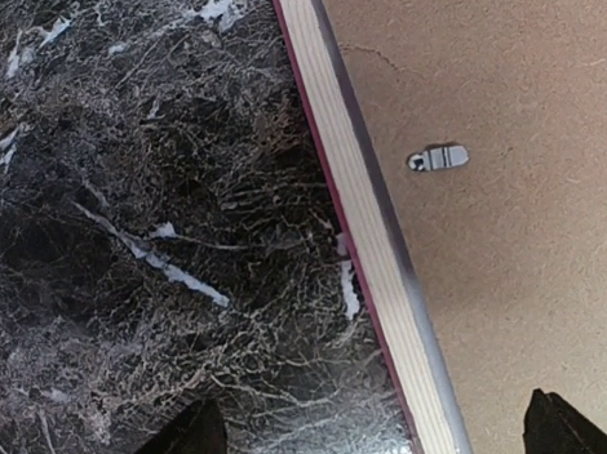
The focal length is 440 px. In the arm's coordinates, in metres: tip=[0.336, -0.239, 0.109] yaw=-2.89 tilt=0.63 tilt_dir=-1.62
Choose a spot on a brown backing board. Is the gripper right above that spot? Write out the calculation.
Brown backing board: at (588, 30)
Going straight down, the gripper lands at: (329, 352)
Error right in the image ≈ 0.100 m
Error up in the image ≈ 0.129 m
Image right, in the arm's axes = (cos(yaw), sin(yaw)) = (cos(-2.89), sin(-2.89)) = (-0.969, -0.249)
Image up, in the arm's axes = (-sin(yaw), cos(yaw)) = (0.249, -0.969)
Move = error right × image right + error up × image up = 0.100 × (-0.969, -0.249) + 0.129 × (0.249, -0.969) = (-0.065, -0.150) m
Target = tip + move = (0.336, -0.239) + (-0.065, -0.150) = (0.271, -0.389) m
Distance to move = √((-0.065)² + (-0.150)²) = 0.163 m
Lined up (within 0.02 m)? 0.163 ≥ 0.02, so no
